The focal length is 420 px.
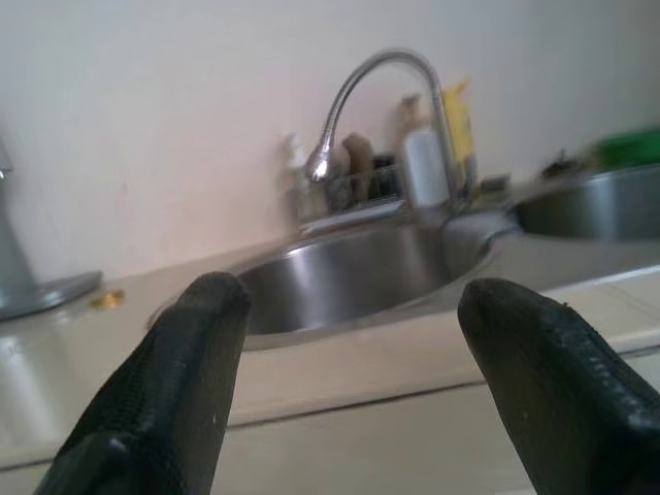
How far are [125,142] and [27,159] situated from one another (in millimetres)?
200

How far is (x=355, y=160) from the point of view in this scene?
70.0 centimetres

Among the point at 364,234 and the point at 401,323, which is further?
the point at 364,234

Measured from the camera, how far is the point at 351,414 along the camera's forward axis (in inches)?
9.06

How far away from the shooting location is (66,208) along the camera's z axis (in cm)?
82.5

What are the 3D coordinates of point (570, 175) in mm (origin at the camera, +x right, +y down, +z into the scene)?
(395, -117, 698)

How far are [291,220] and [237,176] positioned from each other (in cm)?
12.9

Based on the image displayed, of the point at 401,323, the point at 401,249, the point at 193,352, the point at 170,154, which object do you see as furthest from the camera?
the point at 170,154

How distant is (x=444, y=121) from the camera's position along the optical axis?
0.67 meters

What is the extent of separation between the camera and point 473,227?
53.8cm

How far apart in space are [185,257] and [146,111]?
28.4cm

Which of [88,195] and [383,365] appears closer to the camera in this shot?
[383,365]

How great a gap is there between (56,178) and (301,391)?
0.80m

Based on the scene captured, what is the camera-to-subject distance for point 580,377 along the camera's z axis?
0.06 meters

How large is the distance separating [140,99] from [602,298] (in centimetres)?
81.0

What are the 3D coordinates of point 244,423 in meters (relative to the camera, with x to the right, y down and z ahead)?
(-0.050, 0.099, 0.236)

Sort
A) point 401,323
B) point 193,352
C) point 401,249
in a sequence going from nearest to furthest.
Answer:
point 193,352, point 401,323, point 401,249

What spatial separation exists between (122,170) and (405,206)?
542 mm

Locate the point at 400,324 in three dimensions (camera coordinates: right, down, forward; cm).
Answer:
(4.8, 5.6, 30.4)

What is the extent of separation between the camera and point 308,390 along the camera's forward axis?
0.25 metres

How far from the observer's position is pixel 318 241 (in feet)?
2.30

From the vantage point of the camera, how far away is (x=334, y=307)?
0.69 meters

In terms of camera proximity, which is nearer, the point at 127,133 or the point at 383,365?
the point at 383,365
